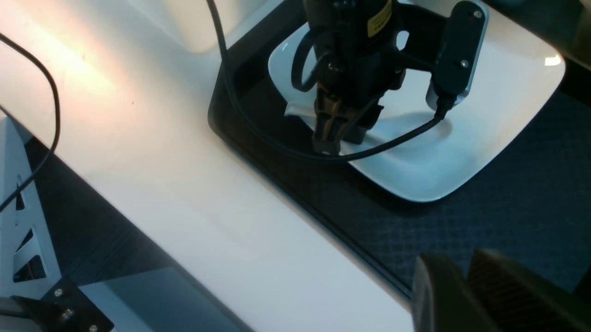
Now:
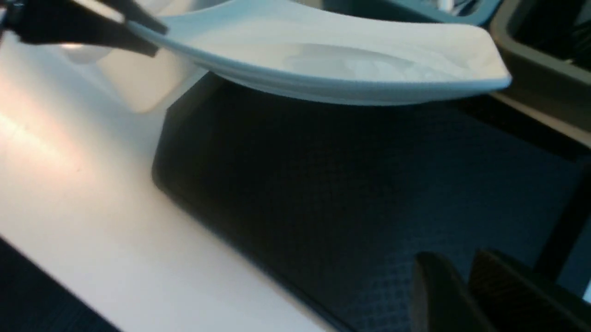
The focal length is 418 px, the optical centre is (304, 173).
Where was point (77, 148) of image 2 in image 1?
[133, 82]
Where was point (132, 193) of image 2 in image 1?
[185, 133]
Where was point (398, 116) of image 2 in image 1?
hidden
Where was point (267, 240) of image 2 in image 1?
[316, 194]
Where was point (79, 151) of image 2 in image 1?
[135, 85]
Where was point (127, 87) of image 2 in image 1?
[188, 23]
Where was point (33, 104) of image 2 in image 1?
[91, 34]
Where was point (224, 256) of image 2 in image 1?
[271, 205]
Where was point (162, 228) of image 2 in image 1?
[212, 171]
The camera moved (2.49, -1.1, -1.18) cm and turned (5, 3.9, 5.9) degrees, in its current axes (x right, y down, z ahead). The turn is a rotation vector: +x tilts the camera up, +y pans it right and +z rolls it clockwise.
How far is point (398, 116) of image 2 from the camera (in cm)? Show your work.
Same point in image 1: hidden, so can't triangulate
Estimated depth ≈ 49.3 cm
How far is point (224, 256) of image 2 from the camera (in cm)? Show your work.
Same point in image 1: (271, 205)
Lens distortion: small
Without the rotation = (271, 205) rotated by (-5, -3.9, -5.9) degrees = (247, 247)
Shift in x = 247 − 224 = 23 px
Pixels from centre = 247 − 304 = -57 px
Depth = (focal length × move right − pixels from centre × move ahead) ÷ shift = (418 × 2.49 − (-57) × (-1.18)) ÷ 23 = (1040.82 − 67.26) ÷ 23 = 973.56 ÷ 23 = 42.3 cm
